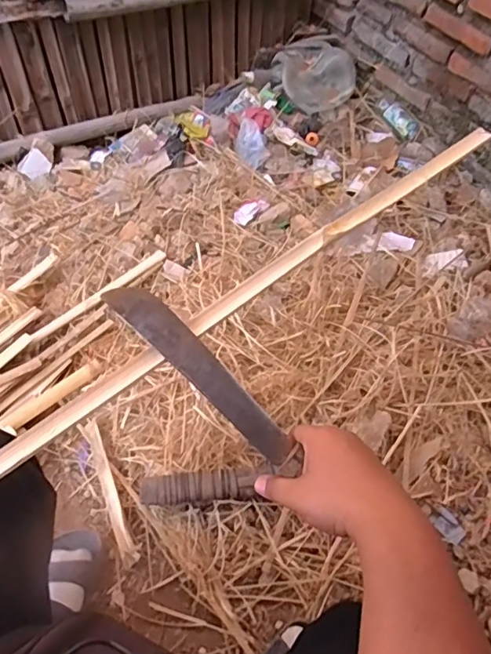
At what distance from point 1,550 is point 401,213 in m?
1.075

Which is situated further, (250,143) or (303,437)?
(250,143)

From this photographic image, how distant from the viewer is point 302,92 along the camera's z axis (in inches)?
57.17

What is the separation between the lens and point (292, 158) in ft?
4.370

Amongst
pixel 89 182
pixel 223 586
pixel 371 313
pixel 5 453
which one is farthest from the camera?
pixel 89 182

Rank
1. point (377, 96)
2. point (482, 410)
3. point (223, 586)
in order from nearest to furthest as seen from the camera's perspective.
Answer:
point (223, 586), point (482, 410), point (377, 96)

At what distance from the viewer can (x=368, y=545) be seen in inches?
14.31

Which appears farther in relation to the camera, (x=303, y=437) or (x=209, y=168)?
(x=209, y=168)

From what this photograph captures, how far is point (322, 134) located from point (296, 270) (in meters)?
0.506

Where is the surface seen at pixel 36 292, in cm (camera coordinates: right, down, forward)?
(-42.4, -6.9, 104.3)

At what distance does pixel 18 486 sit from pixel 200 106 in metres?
1.240

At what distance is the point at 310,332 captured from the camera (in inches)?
37.92

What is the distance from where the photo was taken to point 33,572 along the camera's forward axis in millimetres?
470

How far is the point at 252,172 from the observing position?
4.295 ft

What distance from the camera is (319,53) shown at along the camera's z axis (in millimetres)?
1499

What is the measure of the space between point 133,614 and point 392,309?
699 millimetres

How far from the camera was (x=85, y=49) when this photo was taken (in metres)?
1.241

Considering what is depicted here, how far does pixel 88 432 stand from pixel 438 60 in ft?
3.985

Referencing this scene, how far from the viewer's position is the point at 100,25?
1223 mm

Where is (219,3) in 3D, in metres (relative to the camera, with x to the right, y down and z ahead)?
(-0.069, -0.846, 1.344)

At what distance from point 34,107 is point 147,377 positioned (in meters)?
0.804

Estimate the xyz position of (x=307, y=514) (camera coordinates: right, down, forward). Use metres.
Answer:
(0.050, 0.150, 0.409)

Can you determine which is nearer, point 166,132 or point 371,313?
point 371,313
